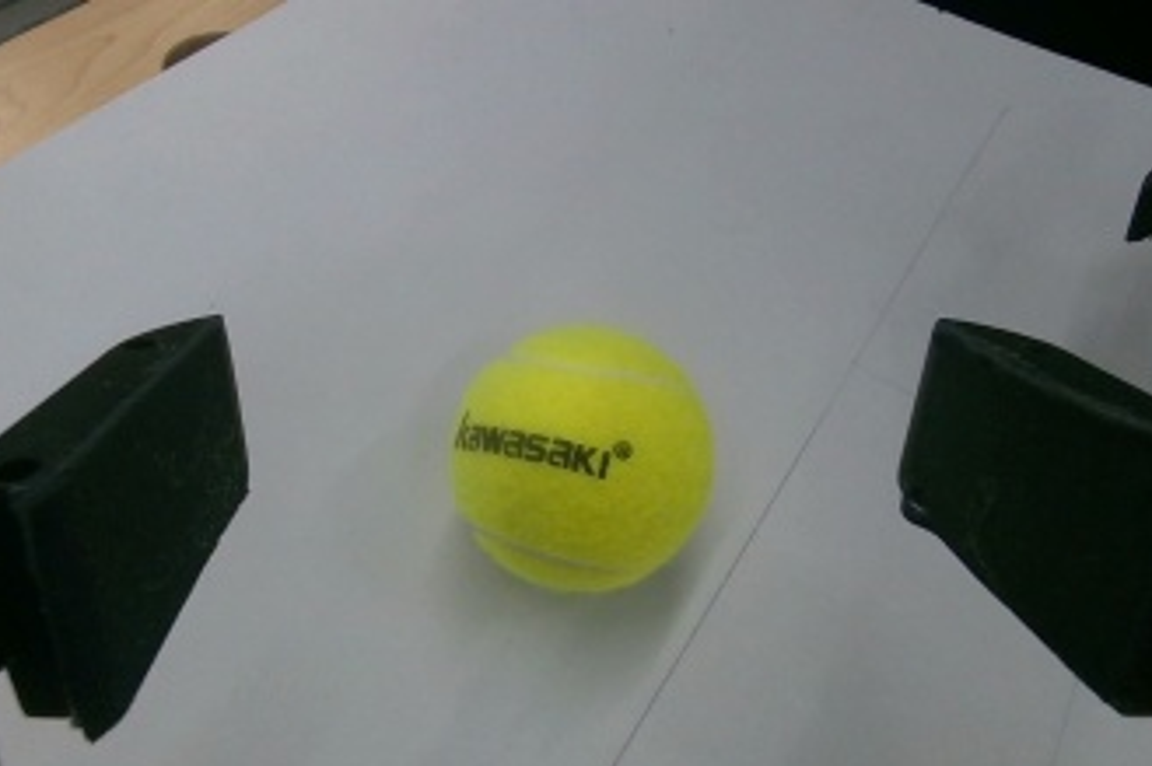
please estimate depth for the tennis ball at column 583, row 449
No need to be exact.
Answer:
0.16 meters, roughly.
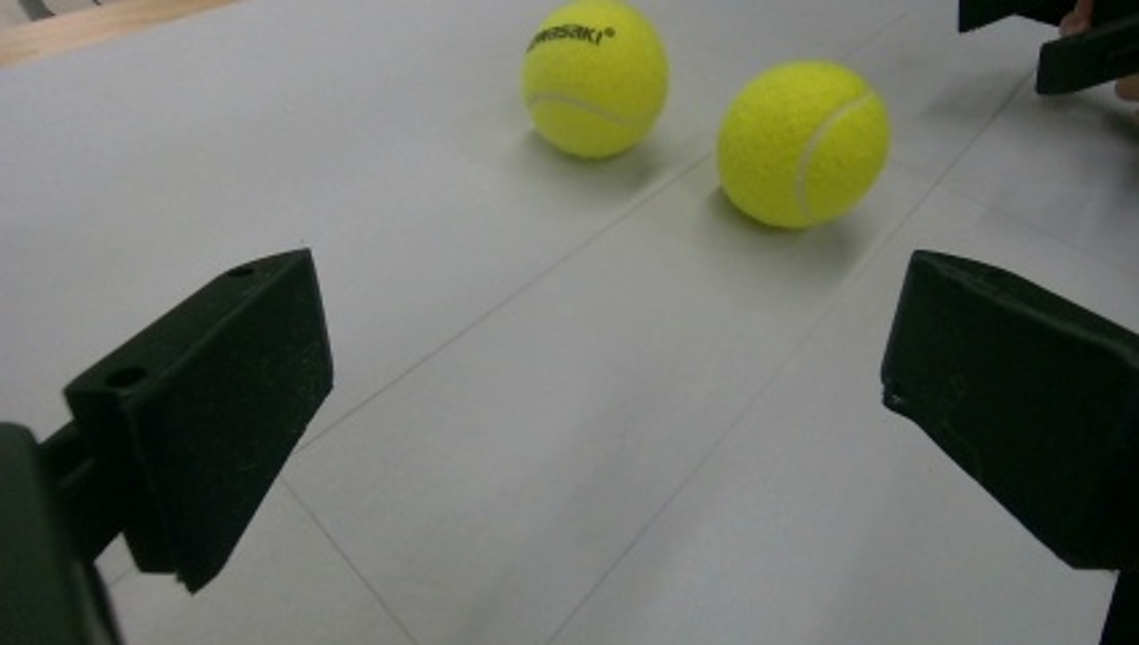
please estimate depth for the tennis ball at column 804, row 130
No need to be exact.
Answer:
0.21 meters, roughly.
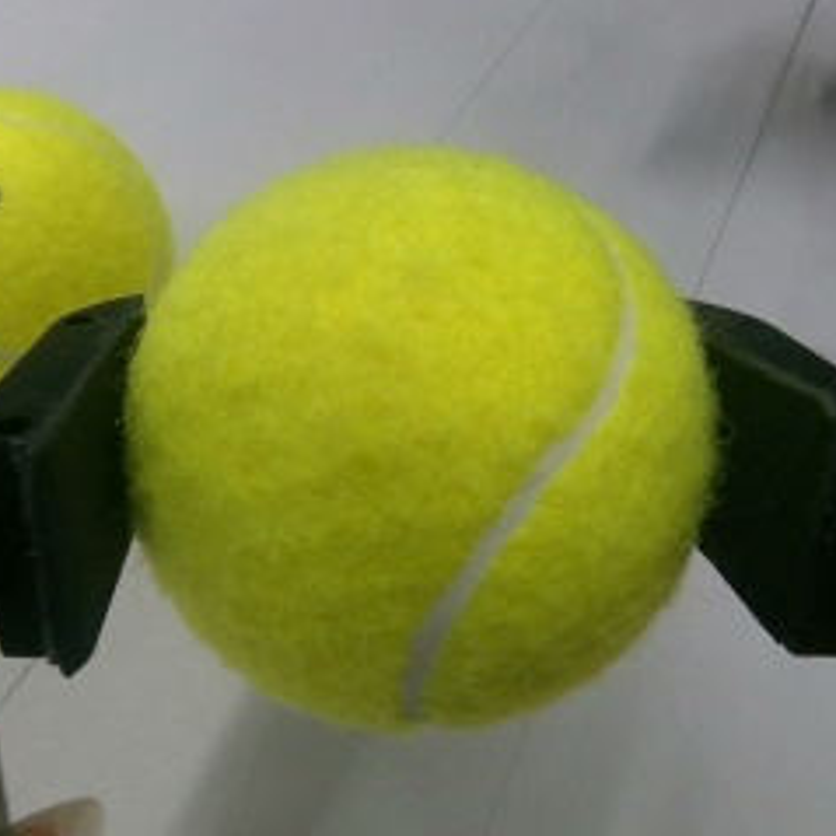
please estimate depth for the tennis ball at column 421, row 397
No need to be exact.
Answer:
0.07 meters, roughly.
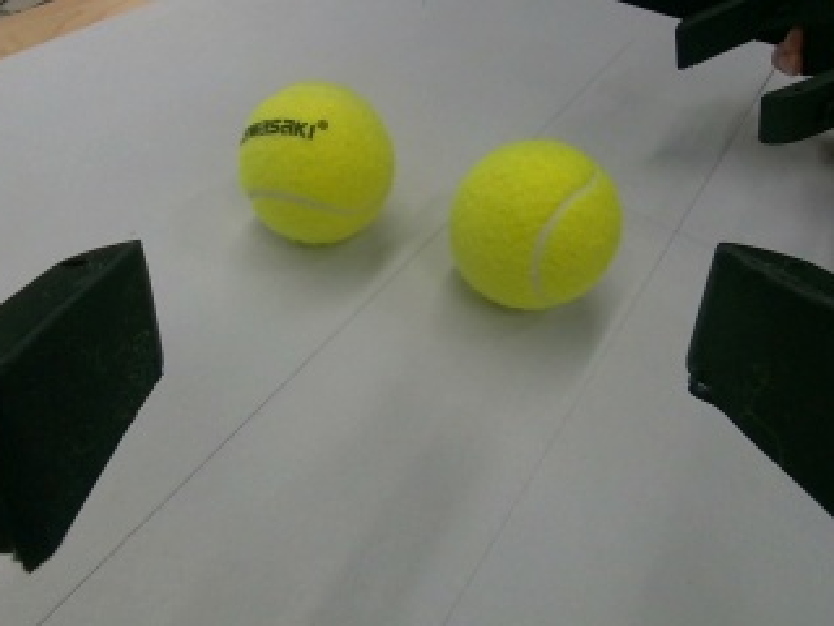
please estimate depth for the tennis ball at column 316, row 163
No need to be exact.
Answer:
0.21 meters, roughly.
